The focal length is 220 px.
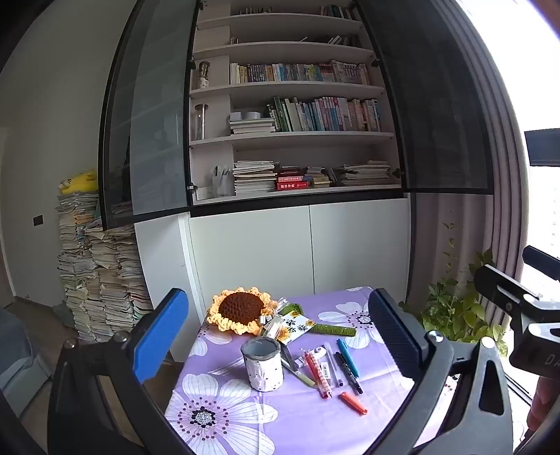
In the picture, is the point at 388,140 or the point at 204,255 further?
the point at 388,140

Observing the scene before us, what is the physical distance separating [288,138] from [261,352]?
89.5cm

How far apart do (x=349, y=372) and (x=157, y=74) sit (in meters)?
1.077

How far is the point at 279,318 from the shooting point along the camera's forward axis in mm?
525

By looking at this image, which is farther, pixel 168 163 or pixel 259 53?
pixel 259 53

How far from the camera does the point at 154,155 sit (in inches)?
23.78

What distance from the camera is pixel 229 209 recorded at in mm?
905

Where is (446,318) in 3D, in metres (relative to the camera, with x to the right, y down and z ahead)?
(0.610, 0.334, 0.560)

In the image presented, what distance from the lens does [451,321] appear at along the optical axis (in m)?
0.550

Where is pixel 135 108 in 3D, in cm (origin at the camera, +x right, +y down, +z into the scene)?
(-42.9, -35.5, 46.2)

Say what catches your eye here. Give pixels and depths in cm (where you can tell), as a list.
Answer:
- white pen cup [262,365]: 32.3 cm
- orange pen [353,403]: 27.0 cm
- open bookcase [297,115]: 100.2 cm
- purple flowered tablecloth [287,420]
- crocheted sunflower [241,310]: 55.9 cm
- black pen [348,373]: 35.7 cm

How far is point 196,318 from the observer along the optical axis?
2.883 feet

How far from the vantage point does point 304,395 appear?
317mm

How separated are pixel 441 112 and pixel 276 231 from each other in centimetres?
89.1

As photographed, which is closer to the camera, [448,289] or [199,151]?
[448,289]

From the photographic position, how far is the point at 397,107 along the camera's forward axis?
883mm

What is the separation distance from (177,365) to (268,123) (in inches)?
53.66

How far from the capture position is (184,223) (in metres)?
0.855
